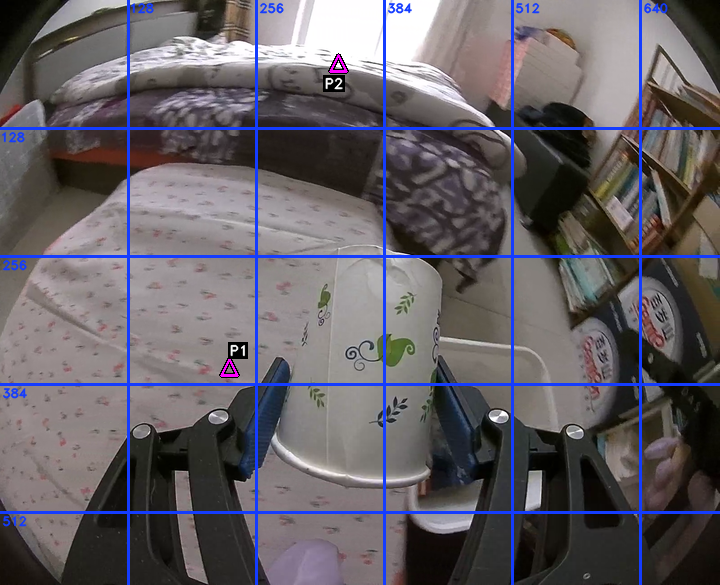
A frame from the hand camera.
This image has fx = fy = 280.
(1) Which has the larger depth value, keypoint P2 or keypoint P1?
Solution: Keypoint P2.
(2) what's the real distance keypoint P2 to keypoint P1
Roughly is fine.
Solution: ~114 centimetres.
